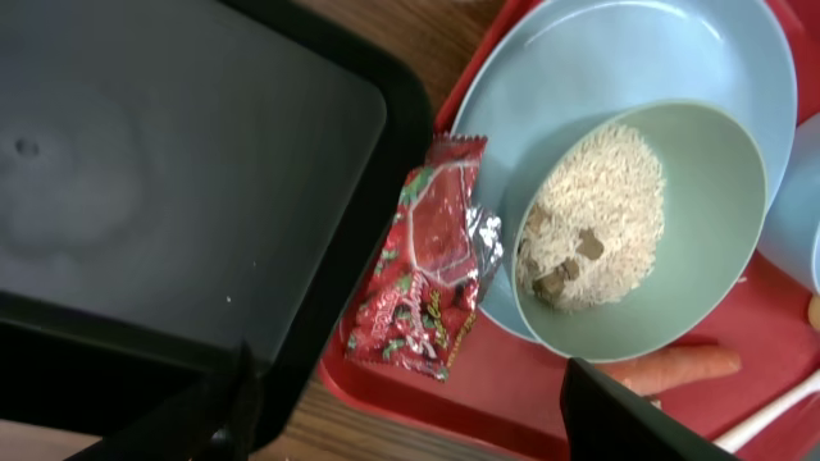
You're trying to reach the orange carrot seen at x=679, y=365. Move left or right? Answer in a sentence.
From the hand's current position, the orange carrot seen at x=679, y=365 is to the right.

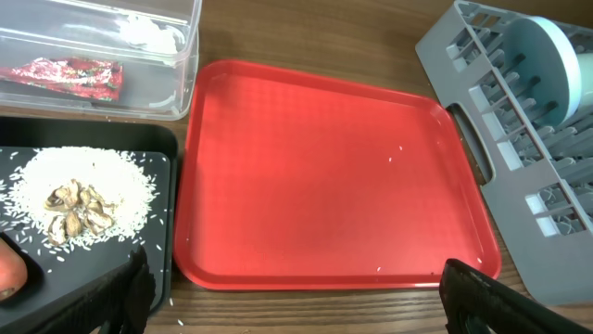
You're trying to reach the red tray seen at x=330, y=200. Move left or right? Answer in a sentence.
From the hand's current position, the red tray seen at x=330, y=200 is to the right.

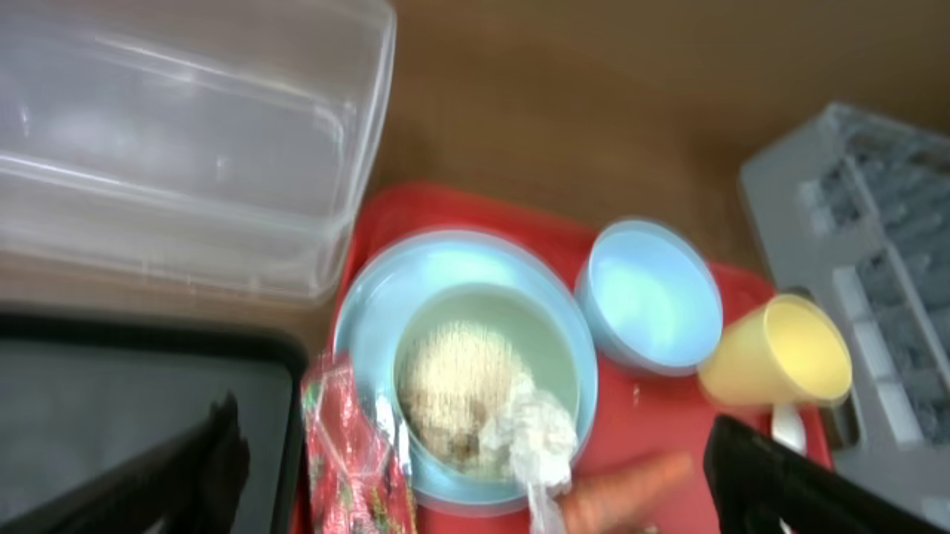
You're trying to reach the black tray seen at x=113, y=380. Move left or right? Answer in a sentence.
From the hand's current position, the black tray seen at x=113, y=380 is to the left.

